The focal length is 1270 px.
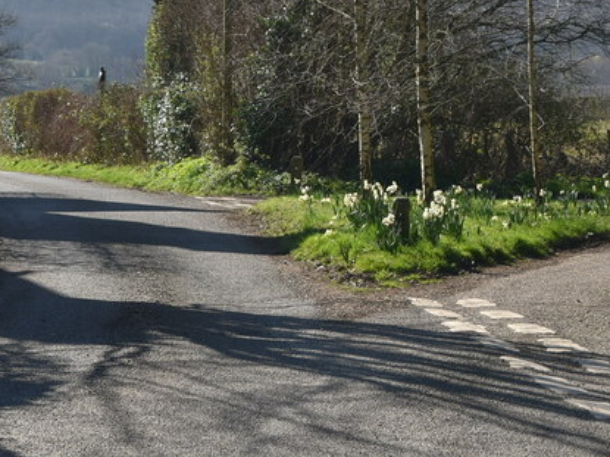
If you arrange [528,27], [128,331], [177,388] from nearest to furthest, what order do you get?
[177,388]
[128,331]
[528,27]

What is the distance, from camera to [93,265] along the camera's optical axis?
54.1 feet

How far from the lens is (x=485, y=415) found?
8791mm

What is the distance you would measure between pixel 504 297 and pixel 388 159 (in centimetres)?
1552

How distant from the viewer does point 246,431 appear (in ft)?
27.1

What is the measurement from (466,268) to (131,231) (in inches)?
267

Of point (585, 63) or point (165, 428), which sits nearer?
point (165, 428)

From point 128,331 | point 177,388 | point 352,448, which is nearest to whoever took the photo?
point 352,448

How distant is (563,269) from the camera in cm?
1570

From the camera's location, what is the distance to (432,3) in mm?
24541

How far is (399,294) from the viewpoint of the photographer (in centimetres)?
1416

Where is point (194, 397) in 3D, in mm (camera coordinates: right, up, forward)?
(-787, -1203, 9152)

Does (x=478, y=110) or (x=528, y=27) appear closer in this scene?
(x=528, y=27)

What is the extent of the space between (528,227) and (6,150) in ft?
155

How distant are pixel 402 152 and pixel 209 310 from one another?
54.1 feet

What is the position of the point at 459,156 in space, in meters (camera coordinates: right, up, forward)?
(3.60, 1.69, 29.75)

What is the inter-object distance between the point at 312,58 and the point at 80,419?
56.9ft

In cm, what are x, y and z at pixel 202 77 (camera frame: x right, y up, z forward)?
(-268, 395, 3303)

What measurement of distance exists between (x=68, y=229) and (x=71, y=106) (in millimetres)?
30635

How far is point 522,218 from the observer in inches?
744

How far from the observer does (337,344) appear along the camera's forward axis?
11191 millimetres

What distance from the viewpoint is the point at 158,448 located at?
307 inches

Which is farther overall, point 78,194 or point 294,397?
point 78,194
